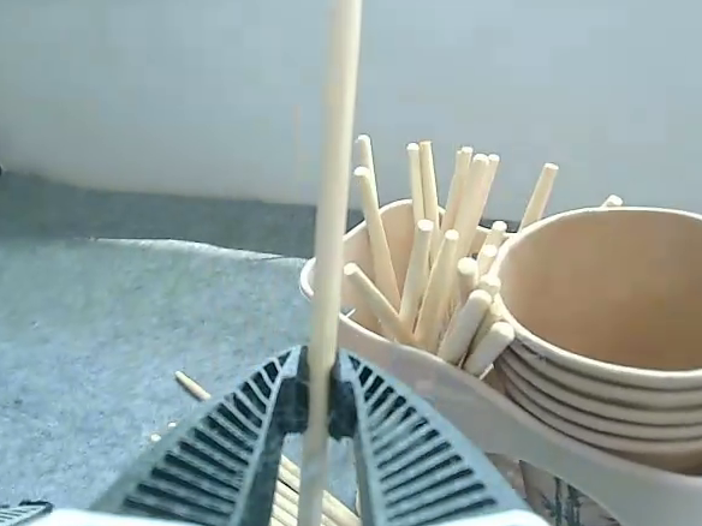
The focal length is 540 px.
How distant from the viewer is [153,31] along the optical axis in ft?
1.68

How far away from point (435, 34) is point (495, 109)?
78 millimetres

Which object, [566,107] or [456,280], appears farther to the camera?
[566,107]

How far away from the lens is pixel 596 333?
189 millimetres

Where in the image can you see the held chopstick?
(337, 150)

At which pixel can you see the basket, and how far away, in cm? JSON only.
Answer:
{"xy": [459, 384], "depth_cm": 15.9}

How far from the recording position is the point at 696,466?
131 millimetres

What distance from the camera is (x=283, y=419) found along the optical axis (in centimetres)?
11.3

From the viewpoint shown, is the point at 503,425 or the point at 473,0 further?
the point at 473,0

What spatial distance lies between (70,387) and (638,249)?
0.38 m

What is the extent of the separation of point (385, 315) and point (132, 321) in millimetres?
335

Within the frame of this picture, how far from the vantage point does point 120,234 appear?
0.56 m

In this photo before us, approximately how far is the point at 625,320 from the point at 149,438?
292mm

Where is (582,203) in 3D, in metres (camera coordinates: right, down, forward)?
(0.200, -0.051, 0.468)

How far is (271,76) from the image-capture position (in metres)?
0.50

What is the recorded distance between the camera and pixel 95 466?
13.20 inches

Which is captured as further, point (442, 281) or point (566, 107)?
point (566, 107)

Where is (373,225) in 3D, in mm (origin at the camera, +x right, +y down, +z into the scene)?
(9, -15, 220)

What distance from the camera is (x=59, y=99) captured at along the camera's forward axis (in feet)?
1.99
